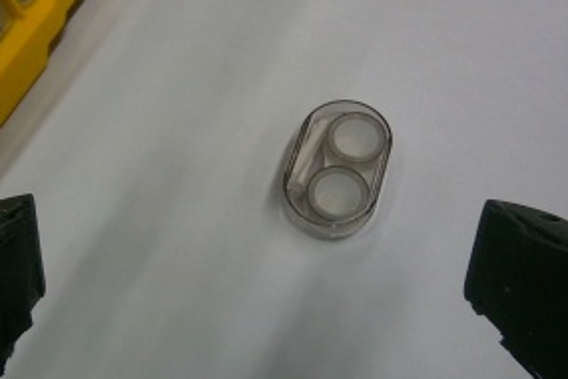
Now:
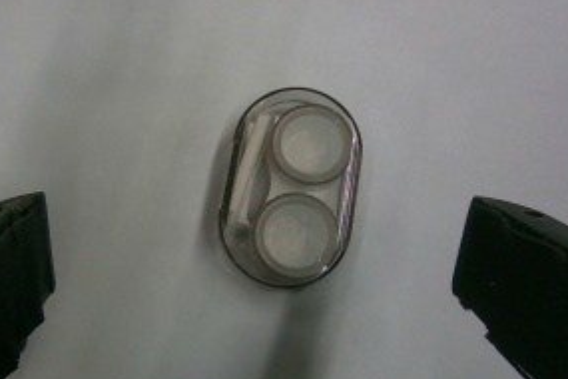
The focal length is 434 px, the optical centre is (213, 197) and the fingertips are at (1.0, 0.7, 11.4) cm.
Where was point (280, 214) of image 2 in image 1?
[328, 178]
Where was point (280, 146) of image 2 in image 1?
[333, 137]
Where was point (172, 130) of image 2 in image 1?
[258, 129]
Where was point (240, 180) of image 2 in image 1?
[302, 155]
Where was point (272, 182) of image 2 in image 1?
[325, 159]
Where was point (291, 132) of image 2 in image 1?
[342, 129]
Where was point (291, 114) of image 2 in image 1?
[343, 118]
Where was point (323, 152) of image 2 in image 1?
[364, 143]
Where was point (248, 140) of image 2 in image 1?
[310, 133]
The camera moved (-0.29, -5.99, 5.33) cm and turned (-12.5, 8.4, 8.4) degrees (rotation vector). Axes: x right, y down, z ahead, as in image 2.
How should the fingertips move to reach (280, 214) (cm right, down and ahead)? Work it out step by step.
In image 1: (328, 178)
Lens distortion: small
Corrected for the turn = (328, 178) rotated by (12.5, -8.4, -8.4) degrees = (254, 70)
Shift in y = 70 - 214 = -144 px
Pixels from centre = 70 - 197 = -127 px
Depth = (focal length * move down - pixels from centre * move ahead) / shift = (434 * (-5.99) - (-127) * 5.33) / (-144) = (-2599.66 - (-676.91)) / (-144) = -1922.75 / (-144) = 13.4 cm
Right of the camera = (x - centre x) * depth / focal length = (280 - 213) * 13.4 / 434 = 2.1 cm
Down from the camera = (y - centre y) * depth / focal length = (214 - 197) * 13.4 / 434 = 0.5 cm
Offset = (right, down, depth) - fingertips = (2.1, 0.5, 13.4) - (1.0, 0.7, 11.4) = (1.1, -0.2, 2.0) cm
Is that point where the fingertips would close? no
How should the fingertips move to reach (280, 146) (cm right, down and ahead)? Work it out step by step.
In image 1: (333, 137)
Lens distortion: small
Corrected for the turn = (333, 137) rotated by (12.5, -8.4, -8.4) degrees = (254, 26)
Shift in y = 26 - 146 = -120 px
Pixels from centre = 26 - 197 = -171 px
Depth = (focal length * move down - pixels from centre * move ahead) / shift = (434 * (-5.99) - (-171) * 5.33) / (-120) = (-2599.66 - (-911.43)) / (-120) = -1688.23 / (-120) = 14.1 cm
Right of the camera = (x - centre x) * depth / focal length = (280 - 213) * 14.1 / 434 = 2.2 cm
Down from the camera = (y - centre y) * depth / focal length = (146 - 197) * 14.1 / 434 = -1.7 cm
Offset = (right, down, depth) - fingertips = (2.2, -1.7, 14.1) - (1.0, 0.7, 11.4) = (1.2, -2.4, 2.7) cm
Is that point where the fingertips would close? no
